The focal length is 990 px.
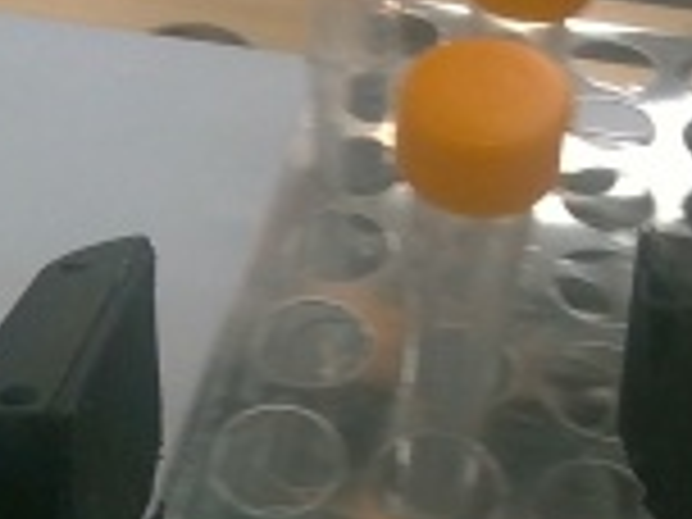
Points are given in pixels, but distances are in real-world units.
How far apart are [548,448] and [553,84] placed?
58mm

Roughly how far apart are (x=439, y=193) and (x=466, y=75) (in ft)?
0.046

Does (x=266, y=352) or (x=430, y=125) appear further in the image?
(x=266, y=352)

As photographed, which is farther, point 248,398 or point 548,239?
point 548,239

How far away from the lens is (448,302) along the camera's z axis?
0.437 ft

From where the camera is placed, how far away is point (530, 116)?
11.3cm

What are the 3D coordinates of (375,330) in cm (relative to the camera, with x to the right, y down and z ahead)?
(0.5, 1.2, 16.5)

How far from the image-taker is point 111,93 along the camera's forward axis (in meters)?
0.327

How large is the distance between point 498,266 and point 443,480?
36 millimetres

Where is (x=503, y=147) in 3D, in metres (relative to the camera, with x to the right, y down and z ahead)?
(0.017, -0.012, 0.112)

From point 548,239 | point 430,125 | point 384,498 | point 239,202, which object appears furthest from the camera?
point 239,202

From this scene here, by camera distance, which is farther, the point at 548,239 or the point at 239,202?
the point at 239,202

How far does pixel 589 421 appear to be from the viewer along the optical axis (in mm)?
151

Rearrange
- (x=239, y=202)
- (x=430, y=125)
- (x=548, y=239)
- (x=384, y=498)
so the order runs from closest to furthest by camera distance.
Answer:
(x=430, y=125) < (x=384, y=498) < (x=548, y=239) < (x=239, y=202)

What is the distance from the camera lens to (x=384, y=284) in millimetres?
174

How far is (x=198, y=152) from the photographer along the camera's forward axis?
1.011ft

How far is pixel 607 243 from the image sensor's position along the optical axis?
18.0cm

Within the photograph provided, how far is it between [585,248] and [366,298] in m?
0.041

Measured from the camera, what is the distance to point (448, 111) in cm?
11.4

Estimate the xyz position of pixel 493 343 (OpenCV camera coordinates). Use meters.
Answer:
(0.021, 0.012, 0.140)

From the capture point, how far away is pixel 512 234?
12.3 cm

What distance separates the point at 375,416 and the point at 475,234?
0.139 ft
